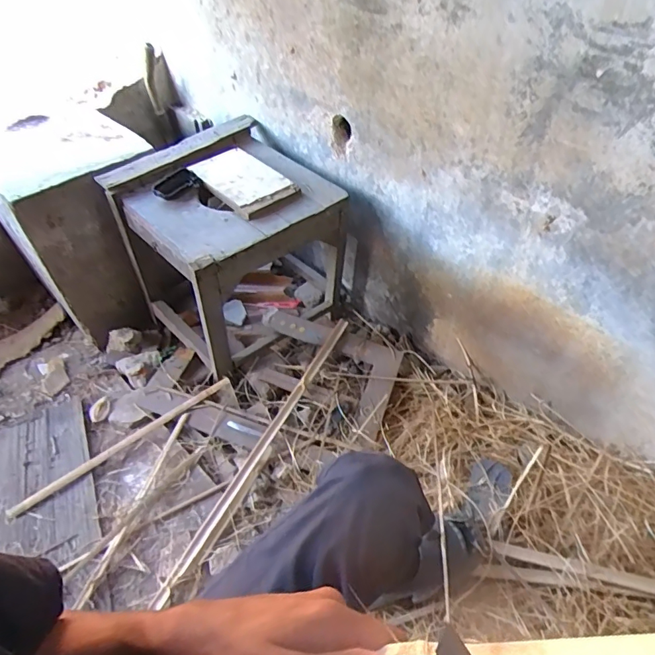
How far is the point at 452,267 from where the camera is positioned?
1076 mm

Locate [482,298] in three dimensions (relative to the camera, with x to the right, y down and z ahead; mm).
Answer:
(355, -67, 1064)

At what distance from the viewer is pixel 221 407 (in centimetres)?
118.6

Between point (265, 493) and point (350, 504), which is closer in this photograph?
point (350, 504)

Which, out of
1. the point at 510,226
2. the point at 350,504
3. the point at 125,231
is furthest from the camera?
the point at 125,231

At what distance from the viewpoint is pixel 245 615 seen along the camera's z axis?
30.4 cm

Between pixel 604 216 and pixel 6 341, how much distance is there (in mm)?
1527

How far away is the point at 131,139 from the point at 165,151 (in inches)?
4.33

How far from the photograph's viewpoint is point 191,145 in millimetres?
1204

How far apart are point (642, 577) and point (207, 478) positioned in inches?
35.05

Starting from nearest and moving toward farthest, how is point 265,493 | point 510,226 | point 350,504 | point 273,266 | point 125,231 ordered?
1. point 350,504
2. point 510,226
3. point 265,493
4. point 125,231
5. point 273,266

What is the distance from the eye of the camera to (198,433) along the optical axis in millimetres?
1153

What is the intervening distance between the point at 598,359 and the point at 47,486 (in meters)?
1.216

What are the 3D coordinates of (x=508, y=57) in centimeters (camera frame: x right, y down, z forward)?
(29.6, -44.1, 75.9)

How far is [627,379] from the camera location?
0.919 meters

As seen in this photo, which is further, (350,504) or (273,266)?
(273,266)

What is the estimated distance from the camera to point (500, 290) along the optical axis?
1.014 m

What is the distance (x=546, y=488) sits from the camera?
0.982m

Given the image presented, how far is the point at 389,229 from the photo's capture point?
1.157 meters

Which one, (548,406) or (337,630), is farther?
(548,406)

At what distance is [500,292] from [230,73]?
0.971 m

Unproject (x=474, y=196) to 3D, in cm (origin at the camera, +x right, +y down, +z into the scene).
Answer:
(29.8, -26.5, 94.4)

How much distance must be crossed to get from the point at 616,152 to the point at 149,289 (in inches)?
45.72
